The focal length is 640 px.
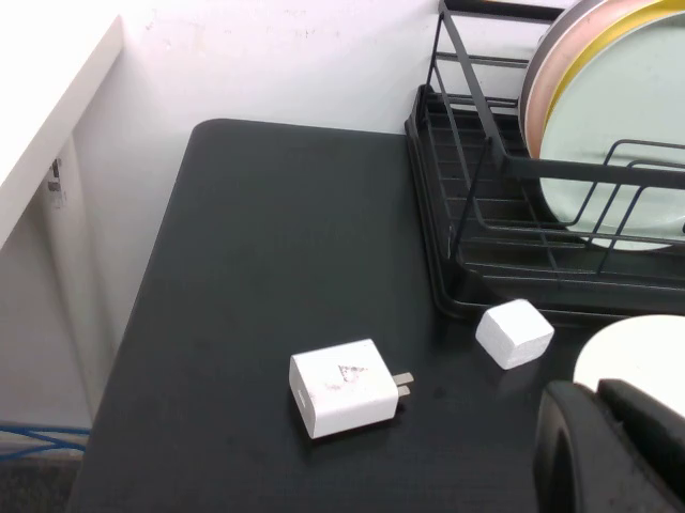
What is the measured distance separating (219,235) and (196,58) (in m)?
0.238

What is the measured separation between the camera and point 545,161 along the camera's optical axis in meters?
0.378

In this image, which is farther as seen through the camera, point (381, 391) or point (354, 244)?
point (354, 244)

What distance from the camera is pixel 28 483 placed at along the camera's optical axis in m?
1.135

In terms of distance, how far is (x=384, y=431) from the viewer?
389mm

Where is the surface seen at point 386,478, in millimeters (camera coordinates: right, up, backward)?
(27, -120, -365)

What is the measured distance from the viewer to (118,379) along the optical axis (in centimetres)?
39.7

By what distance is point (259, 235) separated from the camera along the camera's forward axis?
1.720 ft

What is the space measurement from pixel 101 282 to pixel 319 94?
0.390 meters

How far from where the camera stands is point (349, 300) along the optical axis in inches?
18.74

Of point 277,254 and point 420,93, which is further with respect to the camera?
point 420,93

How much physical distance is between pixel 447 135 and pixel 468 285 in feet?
0.832

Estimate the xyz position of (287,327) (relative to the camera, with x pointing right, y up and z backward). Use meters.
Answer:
(-0.036, -0.043, -0.448)

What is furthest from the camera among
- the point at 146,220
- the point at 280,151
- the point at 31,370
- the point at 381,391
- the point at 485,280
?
the point at 31,370

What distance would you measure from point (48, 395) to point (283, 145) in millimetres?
638

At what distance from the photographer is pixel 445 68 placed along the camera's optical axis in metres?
0.683

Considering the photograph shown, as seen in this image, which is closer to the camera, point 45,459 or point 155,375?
point 155,375

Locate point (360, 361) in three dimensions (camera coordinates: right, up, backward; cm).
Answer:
(1.3, -5.8, -39.0)

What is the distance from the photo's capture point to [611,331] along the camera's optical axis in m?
0.454

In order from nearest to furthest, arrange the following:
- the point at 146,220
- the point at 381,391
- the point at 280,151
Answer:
the point at 381,391 → the point at 280,151 → the point at 146,220

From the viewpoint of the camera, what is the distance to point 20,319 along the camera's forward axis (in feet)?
2.952

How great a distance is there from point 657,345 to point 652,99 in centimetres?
17.9

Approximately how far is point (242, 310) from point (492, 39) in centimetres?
40.4
